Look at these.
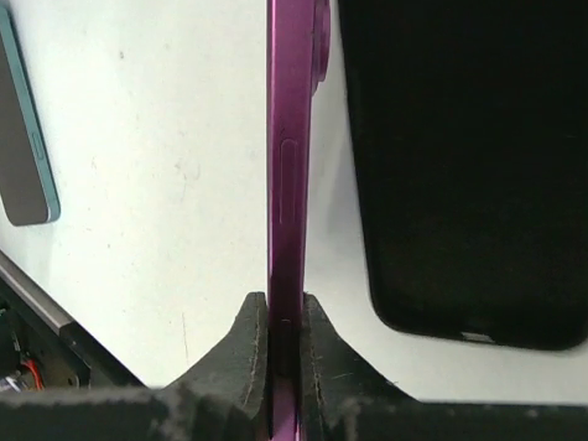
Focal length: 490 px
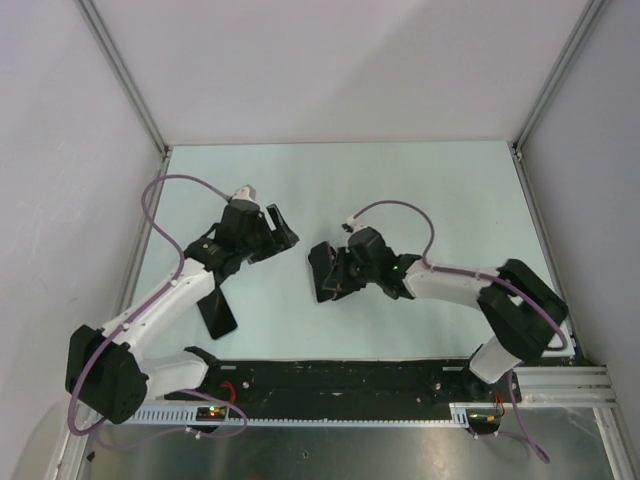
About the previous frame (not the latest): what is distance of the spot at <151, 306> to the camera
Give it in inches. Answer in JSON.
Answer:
{"estimate_in": 11.4}
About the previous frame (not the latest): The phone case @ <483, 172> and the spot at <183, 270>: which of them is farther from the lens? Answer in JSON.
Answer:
{"estimate": "spot at <183, 270>"}
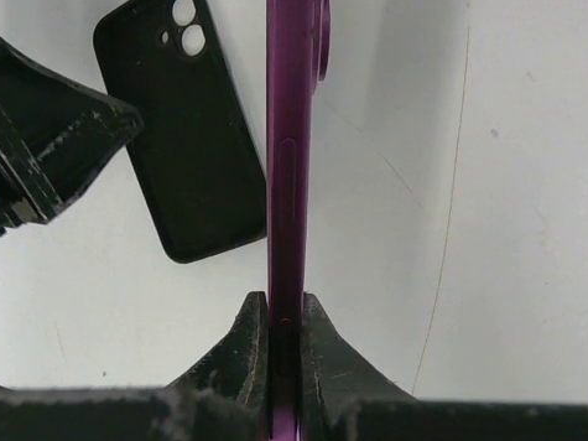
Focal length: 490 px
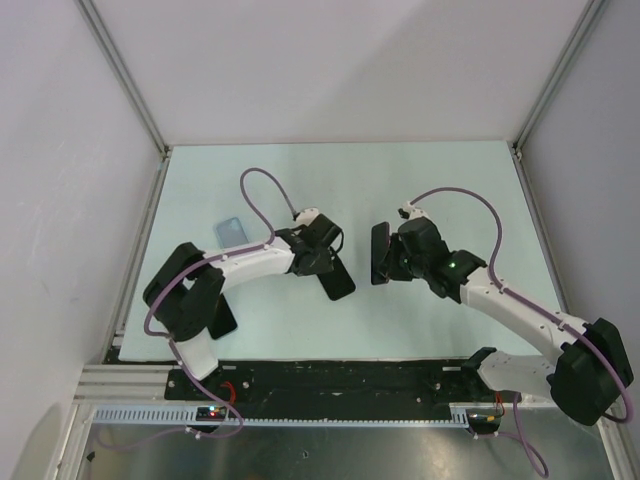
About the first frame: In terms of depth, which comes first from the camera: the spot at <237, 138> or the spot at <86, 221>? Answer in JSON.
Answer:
{"estimate": "spot at <237, 138>"}
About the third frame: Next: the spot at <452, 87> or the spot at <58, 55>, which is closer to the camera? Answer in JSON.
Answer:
{"estimate": "spot at <452, 87>"}
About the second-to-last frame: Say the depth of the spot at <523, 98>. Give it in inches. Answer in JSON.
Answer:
{"estimate_in": 8.6}
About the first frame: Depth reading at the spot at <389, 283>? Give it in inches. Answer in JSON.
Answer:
{"estimate_in": 7.3}
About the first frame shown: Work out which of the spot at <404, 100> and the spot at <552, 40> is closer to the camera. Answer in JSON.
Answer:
{"estimate": "spot at <552, 40>"}
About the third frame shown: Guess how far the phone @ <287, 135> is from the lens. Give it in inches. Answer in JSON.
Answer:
{"estimate_in": 3.6}
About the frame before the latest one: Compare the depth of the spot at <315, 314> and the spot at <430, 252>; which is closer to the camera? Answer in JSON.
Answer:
{"estimate": "spot at <315, 314>"}
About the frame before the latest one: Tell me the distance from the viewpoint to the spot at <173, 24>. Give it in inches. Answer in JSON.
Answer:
{"estimate_in": 11.0}
